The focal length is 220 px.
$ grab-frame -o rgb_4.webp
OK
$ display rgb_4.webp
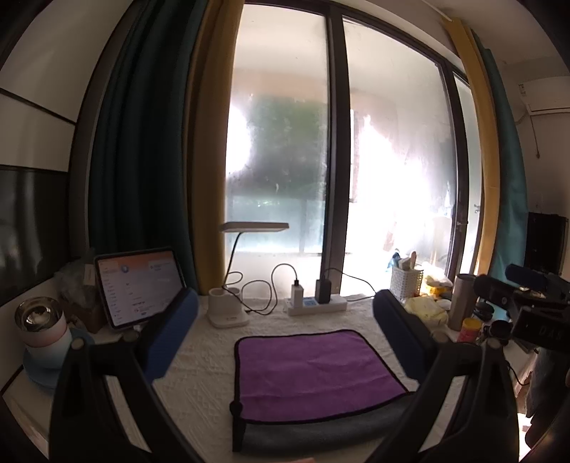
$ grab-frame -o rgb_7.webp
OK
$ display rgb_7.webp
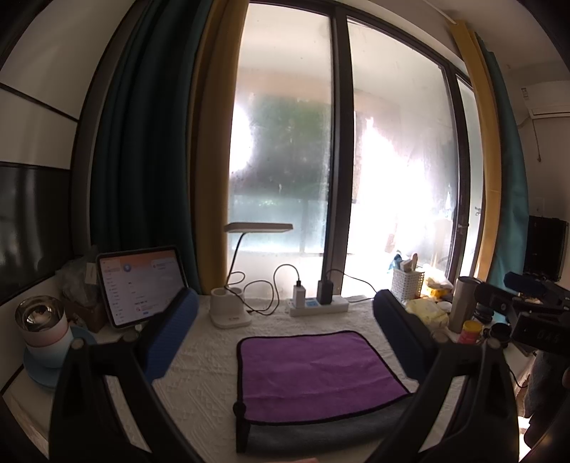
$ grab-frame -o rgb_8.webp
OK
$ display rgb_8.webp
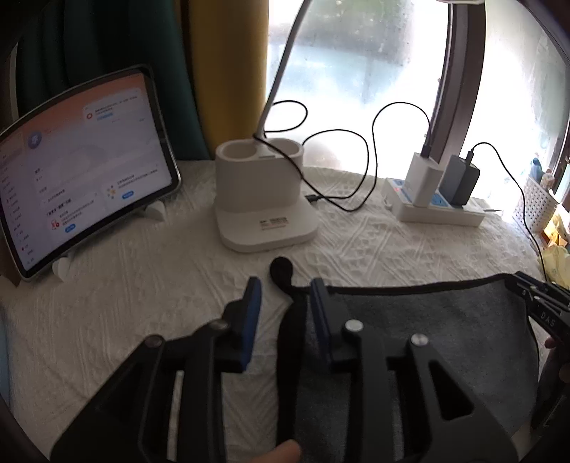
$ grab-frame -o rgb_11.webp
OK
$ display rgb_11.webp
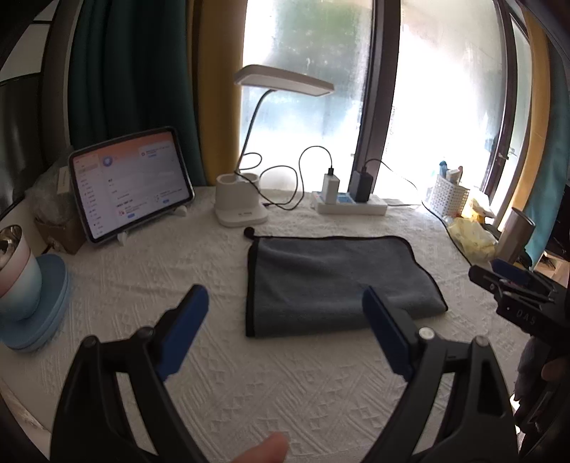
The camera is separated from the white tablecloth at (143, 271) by 27.8 centimeters.
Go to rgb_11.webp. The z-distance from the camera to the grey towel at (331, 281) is 30.2 centimeters.
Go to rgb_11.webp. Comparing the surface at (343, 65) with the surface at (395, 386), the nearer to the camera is the surface at (395, 386).
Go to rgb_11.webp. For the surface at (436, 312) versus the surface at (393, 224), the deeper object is the surface at (393, 224).
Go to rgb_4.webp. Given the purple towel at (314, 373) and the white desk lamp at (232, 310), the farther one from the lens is the white desk lamp.
